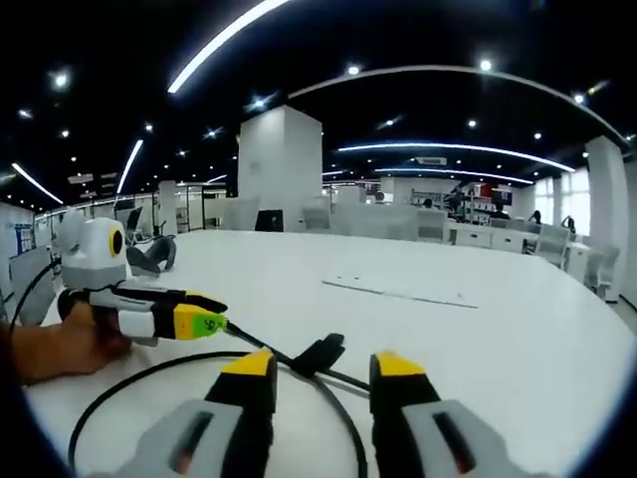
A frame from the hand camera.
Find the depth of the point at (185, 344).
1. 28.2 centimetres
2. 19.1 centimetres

2. 19.1 centimetres

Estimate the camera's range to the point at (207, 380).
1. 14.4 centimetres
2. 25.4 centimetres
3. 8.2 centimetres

1. 14.4 centimetres

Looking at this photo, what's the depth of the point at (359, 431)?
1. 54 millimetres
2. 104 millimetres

2. 104 millimetres

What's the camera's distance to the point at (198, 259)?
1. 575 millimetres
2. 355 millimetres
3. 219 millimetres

1. 575 millimetres

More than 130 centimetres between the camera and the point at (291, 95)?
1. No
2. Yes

2. Yes

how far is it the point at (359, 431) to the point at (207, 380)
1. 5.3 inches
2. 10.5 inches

1. 5.3 inches

